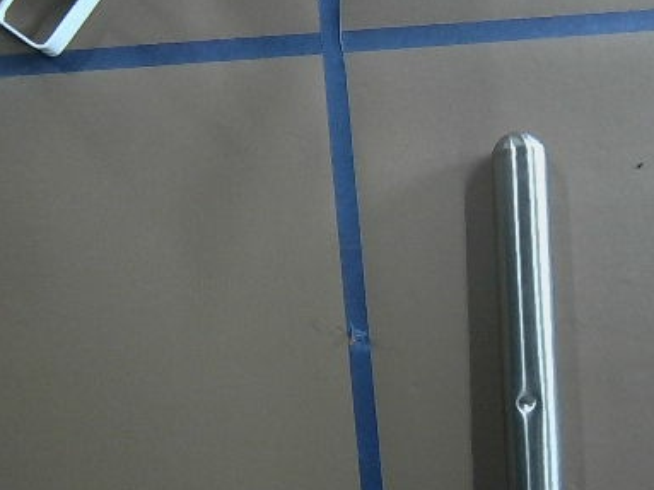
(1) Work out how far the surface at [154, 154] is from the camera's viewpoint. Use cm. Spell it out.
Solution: thirty-six centimetres
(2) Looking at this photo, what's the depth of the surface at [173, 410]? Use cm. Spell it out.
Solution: thirty-six centimetres
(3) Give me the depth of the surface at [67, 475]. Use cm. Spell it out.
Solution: thirty-six centimetres
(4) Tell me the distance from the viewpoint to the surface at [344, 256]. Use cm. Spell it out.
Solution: thirty-six centimetres
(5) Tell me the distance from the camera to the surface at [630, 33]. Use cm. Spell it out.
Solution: thirty-six centimetres
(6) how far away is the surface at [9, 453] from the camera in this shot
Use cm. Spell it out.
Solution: thirty-six centimetres
